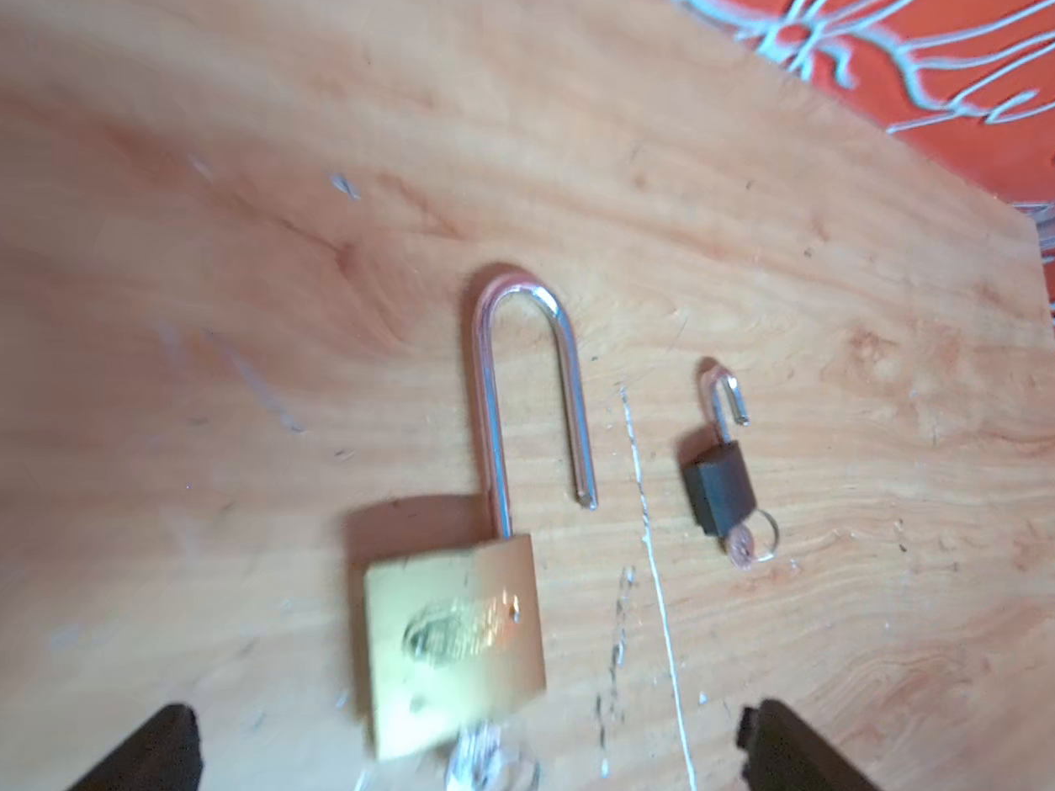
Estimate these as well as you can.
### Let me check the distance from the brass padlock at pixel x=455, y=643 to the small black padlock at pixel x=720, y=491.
13.2 centimetres.

